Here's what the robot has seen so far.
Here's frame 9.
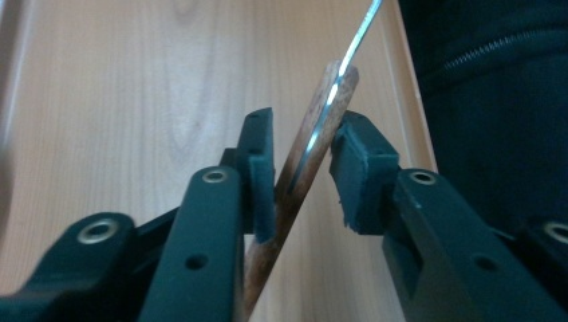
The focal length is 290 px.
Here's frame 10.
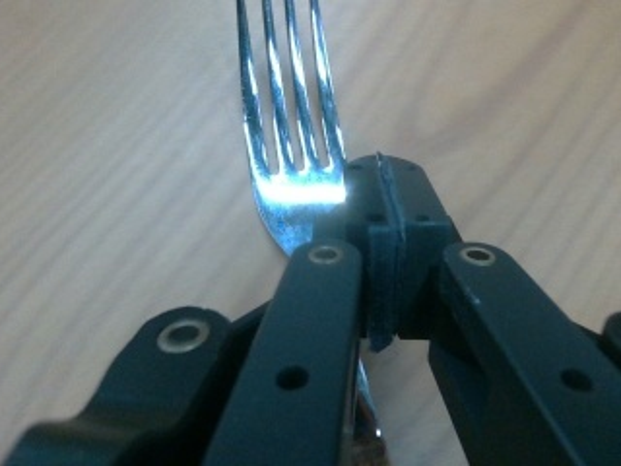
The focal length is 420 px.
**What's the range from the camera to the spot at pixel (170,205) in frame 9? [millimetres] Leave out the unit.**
166

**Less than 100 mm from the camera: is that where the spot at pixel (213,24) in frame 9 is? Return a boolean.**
False

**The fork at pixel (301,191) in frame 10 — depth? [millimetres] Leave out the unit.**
95

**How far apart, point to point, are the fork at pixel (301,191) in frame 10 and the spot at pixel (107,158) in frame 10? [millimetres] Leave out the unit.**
47

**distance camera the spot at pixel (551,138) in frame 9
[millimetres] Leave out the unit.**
139

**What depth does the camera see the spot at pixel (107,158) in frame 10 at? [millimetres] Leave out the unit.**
103

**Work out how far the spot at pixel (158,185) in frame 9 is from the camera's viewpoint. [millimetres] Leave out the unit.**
169

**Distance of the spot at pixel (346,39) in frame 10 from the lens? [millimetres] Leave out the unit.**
112

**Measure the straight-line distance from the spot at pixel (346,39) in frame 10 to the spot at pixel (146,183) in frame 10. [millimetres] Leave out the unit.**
63

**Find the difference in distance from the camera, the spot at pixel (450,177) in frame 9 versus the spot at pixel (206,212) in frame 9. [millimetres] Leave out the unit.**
109

